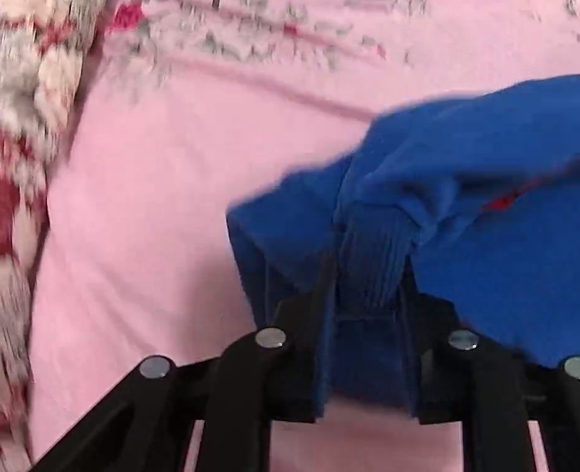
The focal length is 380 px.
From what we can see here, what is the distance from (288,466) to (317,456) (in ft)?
0.04

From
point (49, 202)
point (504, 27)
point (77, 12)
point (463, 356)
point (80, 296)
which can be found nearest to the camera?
point (463, 356)

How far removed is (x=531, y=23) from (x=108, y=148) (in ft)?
1.51

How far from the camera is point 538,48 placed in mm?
304

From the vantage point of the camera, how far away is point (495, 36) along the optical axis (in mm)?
312

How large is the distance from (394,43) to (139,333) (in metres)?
0.31

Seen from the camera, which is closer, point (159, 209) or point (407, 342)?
point (407, 342)

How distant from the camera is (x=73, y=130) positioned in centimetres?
27.1

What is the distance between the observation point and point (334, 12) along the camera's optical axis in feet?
1.08

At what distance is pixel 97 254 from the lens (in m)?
0.21

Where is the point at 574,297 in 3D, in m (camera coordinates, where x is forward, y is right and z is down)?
(0.163, 0.149, 0.040)

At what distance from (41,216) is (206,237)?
12.0 cm

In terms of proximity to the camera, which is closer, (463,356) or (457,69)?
(463,356)

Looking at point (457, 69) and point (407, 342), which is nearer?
point (407, 342)

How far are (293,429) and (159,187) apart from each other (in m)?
0.16

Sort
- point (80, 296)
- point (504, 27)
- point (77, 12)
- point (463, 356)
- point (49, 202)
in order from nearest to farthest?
point (463, 356) < point (80, 296) < point (49, 202) < point (77, 12) < point (504, 27)

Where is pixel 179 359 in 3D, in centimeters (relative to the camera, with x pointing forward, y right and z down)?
(17.9, -5.6, 6.2)

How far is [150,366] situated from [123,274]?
14.3cm

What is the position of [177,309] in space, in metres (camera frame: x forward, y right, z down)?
(0.195, -0.061, 0.040)

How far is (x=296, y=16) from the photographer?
32.8 cm

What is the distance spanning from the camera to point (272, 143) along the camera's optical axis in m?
0.25

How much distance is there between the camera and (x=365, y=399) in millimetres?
159

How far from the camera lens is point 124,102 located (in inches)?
11.01
